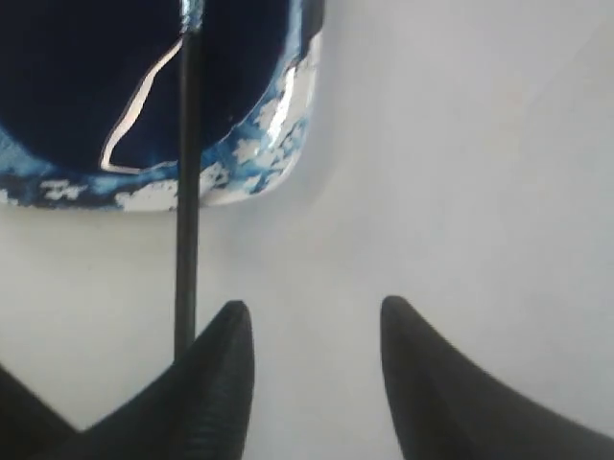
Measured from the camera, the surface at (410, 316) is ten centimetres away.
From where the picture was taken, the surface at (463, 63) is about twenty-eight centimetres away.
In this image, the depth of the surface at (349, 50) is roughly twenty-nine centimetres.
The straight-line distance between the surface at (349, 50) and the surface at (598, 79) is fourteen centimetres.
